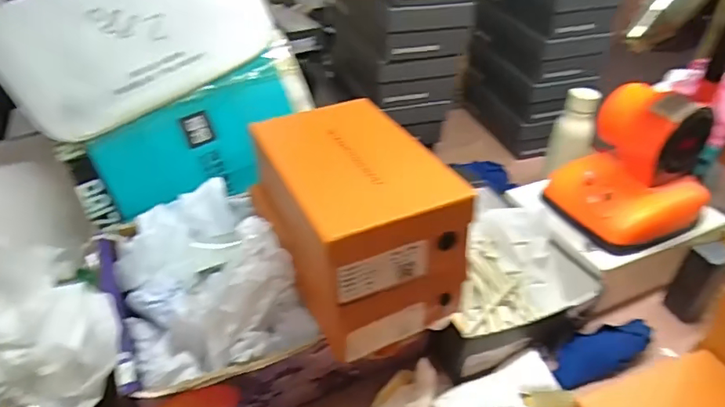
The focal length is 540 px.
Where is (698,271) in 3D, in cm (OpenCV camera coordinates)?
(51.3, 10.5, 82.3)

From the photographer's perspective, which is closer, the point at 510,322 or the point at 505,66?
the point at 510,322

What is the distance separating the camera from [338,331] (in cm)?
59.2

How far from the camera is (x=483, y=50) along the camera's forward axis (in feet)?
4.394

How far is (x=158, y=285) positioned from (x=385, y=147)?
1.126ft

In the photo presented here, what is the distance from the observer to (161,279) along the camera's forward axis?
2.354ft

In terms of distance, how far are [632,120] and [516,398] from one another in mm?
456

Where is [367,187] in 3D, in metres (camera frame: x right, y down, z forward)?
(0.005, -0.017, 0.576)

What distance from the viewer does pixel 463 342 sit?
72.0cm

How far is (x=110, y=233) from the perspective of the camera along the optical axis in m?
0.777

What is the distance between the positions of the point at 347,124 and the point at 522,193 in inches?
15.40

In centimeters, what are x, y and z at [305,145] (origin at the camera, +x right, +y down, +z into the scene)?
(-7.2, -7.3, 67.5)

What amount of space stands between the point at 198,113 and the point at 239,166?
0.337 feet

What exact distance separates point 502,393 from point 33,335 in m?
0.570

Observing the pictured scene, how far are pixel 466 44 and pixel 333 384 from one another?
968mm

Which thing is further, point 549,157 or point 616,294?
point 549,157

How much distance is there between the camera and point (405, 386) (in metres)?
0.722

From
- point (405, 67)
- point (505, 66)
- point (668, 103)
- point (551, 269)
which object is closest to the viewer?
point (668, 103)

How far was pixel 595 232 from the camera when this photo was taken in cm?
81.7

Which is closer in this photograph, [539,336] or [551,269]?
[539,336]

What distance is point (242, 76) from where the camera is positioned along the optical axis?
0.817 metres

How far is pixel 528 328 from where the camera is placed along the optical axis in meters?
0.780

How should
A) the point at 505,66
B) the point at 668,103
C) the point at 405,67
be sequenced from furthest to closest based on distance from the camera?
the point at 505,66 > the point at 405,67 > the point at 668,103
